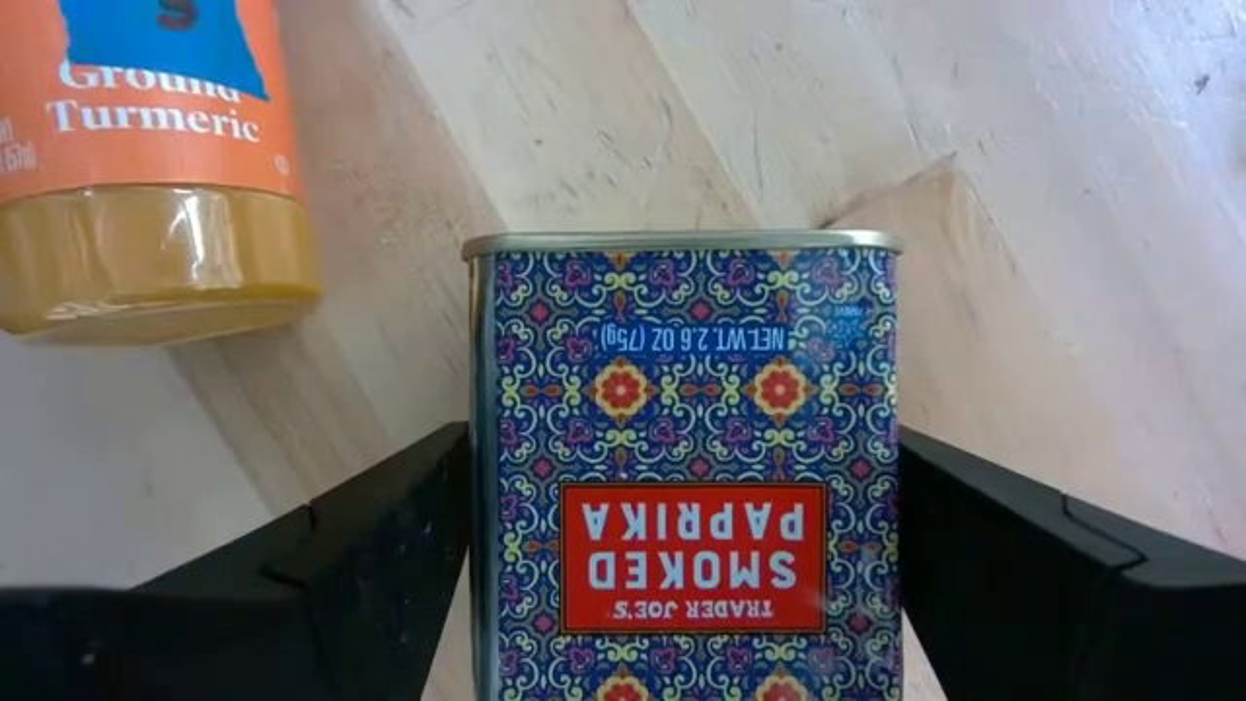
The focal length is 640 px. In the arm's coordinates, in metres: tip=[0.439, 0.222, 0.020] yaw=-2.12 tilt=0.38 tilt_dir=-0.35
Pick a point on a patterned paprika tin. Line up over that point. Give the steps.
Patterned paprika tin: pixel (680, 448)
Where the gripper would land: (680, 456)
Offset right in the image ≈ 0.000 m
Offset up in the image ≈ 0.004 m
Image right, in the arm's axes = (cos(yaw), sin(yaw)) = (cos(-2.12), sin(-2.12)) = (-0.522, -0.853)
Image up, in the arm's axes = (-sin(yaw), cos(yaw)) = (0.853, -0.522)
Move = offset right × image right + offset up × image up = 0.000 × (-0.522, -0.853) + 0.004 × (0.853, -0.522) = (0.003, -0.002) m
Target = tip + move = (0.439, 0.222) + (0.003, -0.002) = (0.442, 0.220) m
Distance to move = √(0.003² + (-0.002)²) = 0.004 m
Lined up to begin with (within 0.02 m)? 0.004 < 0.02, so yes
